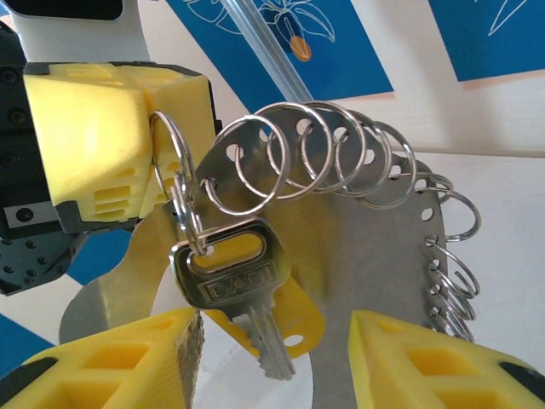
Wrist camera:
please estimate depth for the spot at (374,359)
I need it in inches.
2.8 in

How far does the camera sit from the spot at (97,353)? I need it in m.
0.068 m

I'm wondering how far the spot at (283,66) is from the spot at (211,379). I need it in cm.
66.5 cm

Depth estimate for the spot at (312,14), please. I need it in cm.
61.5 cm

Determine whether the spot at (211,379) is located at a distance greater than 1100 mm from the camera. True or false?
false

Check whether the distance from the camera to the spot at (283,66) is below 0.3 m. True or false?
false

